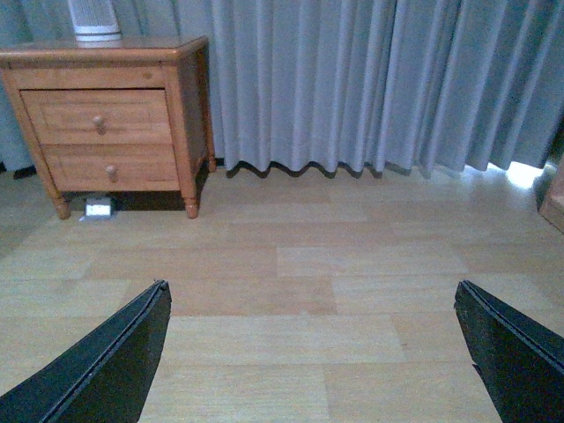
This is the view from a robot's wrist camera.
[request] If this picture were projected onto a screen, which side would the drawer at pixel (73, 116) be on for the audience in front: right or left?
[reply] left
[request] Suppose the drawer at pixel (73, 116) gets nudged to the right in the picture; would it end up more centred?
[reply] yes
